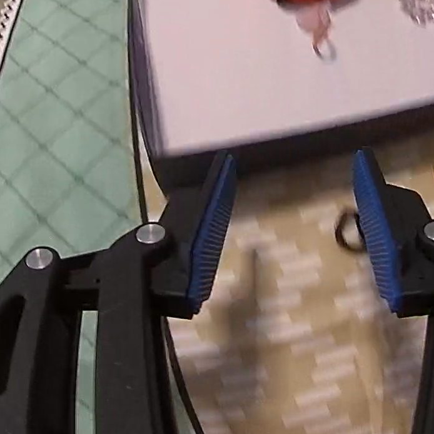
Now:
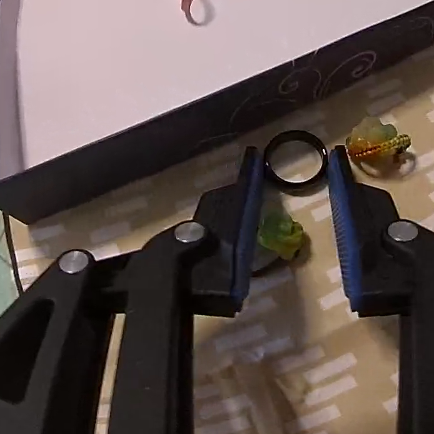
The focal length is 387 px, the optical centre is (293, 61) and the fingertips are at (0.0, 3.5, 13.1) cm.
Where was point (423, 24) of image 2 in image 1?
out of view
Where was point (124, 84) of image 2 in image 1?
[264, 94]
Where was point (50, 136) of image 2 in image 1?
[192, 123]
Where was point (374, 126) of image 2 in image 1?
out of view
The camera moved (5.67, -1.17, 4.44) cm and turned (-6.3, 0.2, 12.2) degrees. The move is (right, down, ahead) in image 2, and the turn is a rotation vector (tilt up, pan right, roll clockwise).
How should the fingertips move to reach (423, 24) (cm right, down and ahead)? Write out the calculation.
Match in image 1: out of view, so can't triangulate
Depth ≈ 14.5 cm
Right of the camera ≈ 5.1 cm
Down from the camera ≈ -1.4 cm
From the fingertips = (right, down, depth) - fingertips = (5.1, -1.4, 14.5) - (0.0, 3.5, 13.1) = (5.1, -4.9, 1.4) cm
Between the fingers? no
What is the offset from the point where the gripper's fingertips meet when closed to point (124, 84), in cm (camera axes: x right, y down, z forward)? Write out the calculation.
Match in image 1: (264, 94)
Lens distortion: too large to triangulate
Depth ≈ 15.2 cm
Right of the camera ≈ -7.1 cm
Down from the camera ≈ 1.0 cm
From the fingertips = (right, down, depth) - fingertips = (-7.1, 1.0, 15.2) - (0.0, 3.5, 13.1) = (-7.1, -2.5, 2.1) cm
Between the fingers? no
